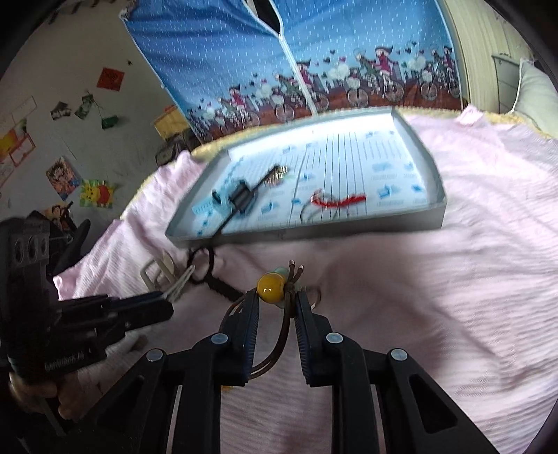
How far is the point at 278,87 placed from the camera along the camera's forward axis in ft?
2.648

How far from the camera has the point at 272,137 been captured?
377mm

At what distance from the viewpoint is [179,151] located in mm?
1226

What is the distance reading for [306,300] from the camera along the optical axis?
0.107m

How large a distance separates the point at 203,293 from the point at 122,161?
2286 millimetres

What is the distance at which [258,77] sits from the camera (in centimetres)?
78.1

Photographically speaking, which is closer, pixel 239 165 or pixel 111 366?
pixel 111 366

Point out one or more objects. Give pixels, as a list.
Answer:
- yellow-beaded cord bracelet [270, 287]

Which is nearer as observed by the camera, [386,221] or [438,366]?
[438,366]

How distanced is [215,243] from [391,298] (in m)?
0.198

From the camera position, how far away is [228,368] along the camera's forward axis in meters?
0.065

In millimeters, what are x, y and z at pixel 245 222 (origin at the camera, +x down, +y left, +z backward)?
(-27, 39, -275)

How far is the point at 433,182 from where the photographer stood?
0.164 metres

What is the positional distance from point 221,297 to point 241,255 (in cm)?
4.9

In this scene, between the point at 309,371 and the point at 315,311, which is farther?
the point at 315,311

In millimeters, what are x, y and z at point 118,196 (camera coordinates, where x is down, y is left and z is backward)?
(-465, 1573, -1683)

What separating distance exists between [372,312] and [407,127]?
0.829 feet

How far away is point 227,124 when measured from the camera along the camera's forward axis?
1.052m
